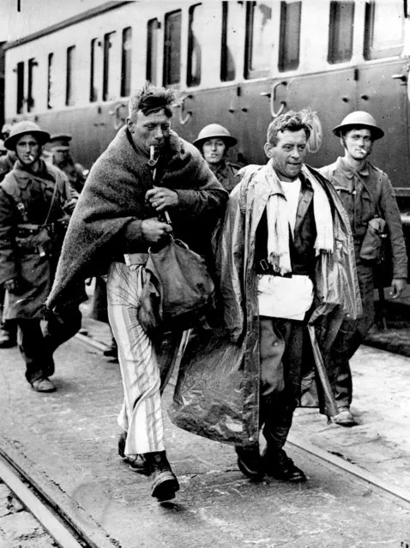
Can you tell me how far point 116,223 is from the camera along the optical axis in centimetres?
427

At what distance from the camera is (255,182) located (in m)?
4.46

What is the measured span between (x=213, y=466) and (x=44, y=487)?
928 mm

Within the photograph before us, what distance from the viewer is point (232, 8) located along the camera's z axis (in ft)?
34.3

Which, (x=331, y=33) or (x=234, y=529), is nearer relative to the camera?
(x=234, y=529)

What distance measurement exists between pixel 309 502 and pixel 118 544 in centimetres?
101

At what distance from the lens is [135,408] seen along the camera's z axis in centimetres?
438

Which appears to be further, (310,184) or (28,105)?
(28,105)

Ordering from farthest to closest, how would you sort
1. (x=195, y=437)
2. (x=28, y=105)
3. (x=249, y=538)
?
(x=28, y=105)
(x=195, y=437)
(x=249, y=538)

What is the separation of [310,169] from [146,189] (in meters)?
0.89

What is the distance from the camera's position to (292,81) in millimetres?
9414

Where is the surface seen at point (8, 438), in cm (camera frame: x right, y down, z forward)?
(-121, 101, 558)

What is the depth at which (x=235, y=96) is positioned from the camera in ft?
34.1

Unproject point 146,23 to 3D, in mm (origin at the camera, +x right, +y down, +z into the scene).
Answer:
(-798, -3402, 12367)

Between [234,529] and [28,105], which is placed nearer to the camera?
[234,529]

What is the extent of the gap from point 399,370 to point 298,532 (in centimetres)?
350

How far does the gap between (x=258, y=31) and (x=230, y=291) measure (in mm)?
6260

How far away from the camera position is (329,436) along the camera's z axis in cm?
560

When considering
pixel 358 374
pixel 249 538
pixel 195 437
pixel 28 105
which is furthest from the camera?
pixel 28 105

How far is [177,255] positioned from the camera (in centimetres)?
428

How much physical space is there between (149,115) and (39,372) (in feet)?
10.2

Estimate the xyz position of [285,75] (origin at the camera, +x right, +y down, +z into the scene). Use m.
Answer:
(0.84, -2.08, 9.56)

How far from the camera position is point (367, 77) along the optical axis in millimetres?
8352
